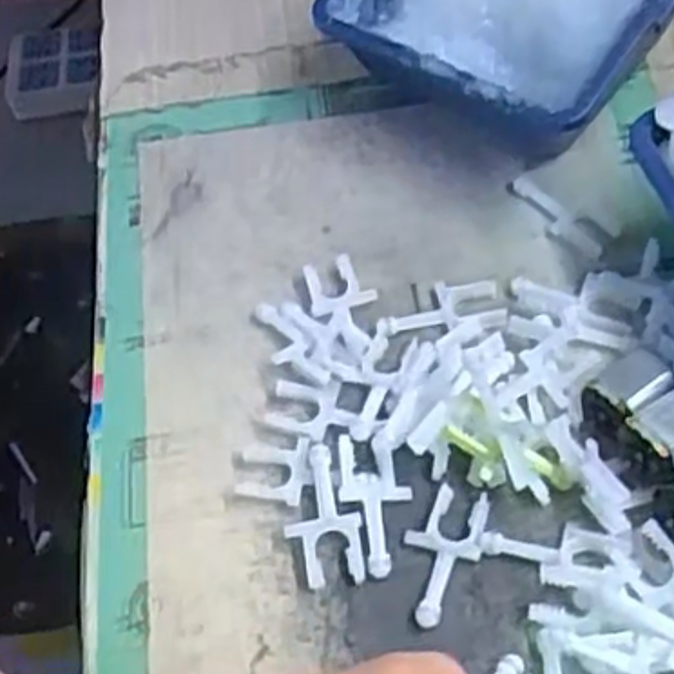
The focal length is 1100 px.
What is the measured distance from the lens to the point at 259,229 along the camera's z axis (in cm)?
38.9

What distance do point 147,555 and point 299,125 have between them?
17.5 cm

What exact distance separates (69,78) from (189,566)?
2.596 feet

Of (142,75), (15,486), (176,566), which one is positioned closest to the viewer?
(176,566)

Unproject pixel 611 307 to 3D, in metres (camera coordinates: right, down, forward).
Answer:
(0.088, -0.010, 0.348)

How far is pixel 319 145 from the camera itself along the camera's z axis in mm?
407

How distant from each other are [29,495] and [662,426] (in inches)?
17.20

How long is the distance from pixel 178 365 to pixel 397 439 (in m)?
0.08

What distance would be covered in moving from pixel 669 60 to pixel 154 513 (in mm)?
262

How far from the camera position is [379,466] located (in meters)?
0.32

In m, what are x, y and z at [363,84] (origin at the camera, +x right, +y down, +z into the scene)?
(0.010, -0.098, 0.423)

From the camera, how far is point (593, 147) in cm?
40.0

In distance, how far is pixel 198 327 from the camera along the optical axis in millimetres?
364

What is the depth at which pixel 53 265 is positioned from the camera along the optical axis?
0.79 meters

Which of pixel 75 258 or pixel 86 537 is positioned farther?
pixel 75 258

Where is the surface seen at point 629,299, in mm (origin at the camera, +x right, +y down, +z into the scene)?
(94, -12, 347)

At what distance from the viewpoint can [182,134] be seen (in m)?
0.42

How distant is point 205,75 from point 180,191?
6.7 centimetres

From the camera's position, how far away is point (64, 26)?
1019 mm

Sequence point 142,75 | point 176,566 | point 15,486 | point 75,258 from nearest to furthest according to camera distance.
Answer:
point 176,566, point 142,75, point 15,486, point 75,258

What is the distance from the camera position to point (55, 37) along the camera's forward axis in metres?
1.02

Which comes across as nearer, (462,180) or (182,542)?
(182,542)

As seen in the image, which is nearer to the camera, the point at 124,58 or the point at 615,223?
the point at 615,223
